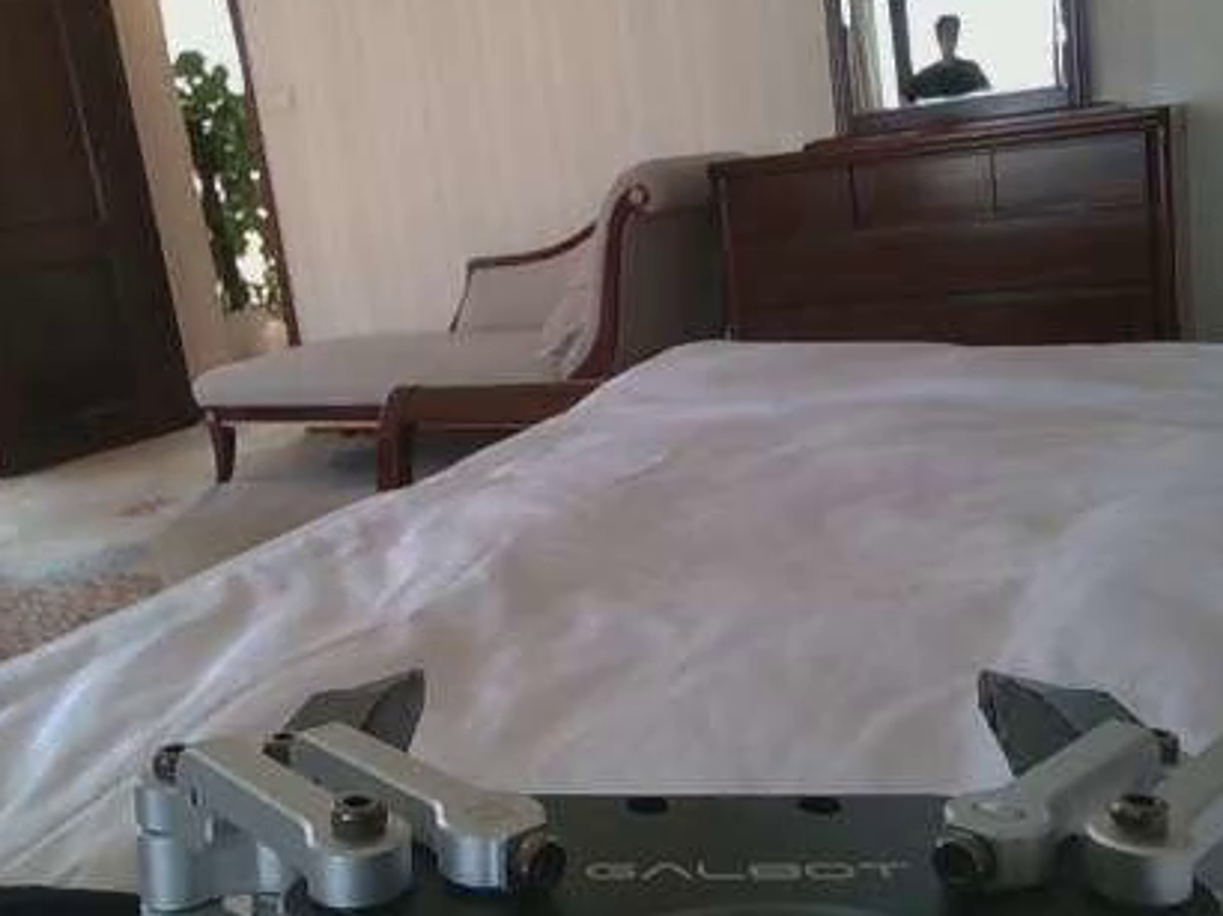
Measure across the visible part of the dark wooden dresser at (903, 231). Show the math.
Physical span ≈ 112.5 cm
Edges: (724, 237), (1175, 222)
Span in pixels = √((1175 − 724)² + (237 − 222)²) = 451 px
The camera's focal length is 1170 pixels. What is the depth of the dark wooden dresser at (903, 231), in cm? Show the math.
Distance = focal length × physical span ÷ span in pixels = 1170 × 112.5 ÷ 451 = 291.9 cm
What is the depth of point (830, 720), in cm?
57.2
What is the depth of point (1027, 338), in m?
2.877
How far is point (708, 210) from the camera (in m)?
3.383
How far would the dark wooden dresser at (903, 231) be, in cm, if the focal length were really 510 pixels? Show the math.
Distance = focal length × physical span ÷ span in pixels = 510 × 112.5 ÷ 451 = 127.2 cm
